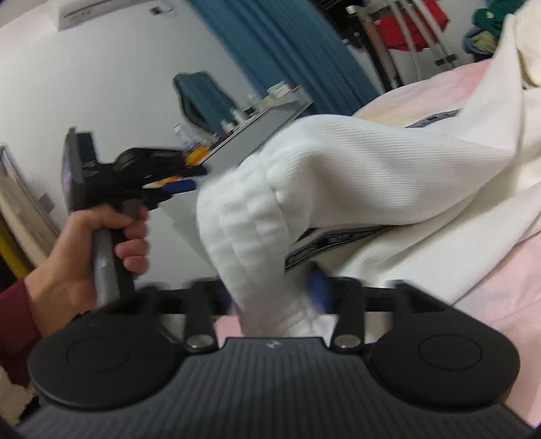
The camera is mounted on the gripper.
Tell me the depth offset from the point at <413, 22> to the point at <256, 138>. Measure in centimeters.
68 centimetres.

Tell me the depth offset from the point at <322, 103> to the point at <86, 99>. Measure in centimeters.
-71 centimetres.

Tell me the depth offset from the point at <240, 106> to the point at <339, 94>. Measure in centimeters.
-26 centimetres.

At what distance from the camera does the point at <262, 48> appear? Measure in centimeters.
182 centimetres.

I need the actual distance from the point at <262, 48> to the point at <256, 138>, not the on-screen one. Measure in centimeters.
105 centimetres.

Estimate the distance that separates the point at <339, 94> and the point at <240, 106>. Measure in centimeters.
82 centimetres.

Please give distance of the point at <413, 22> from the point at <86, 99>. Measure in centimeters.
183 centimetres.

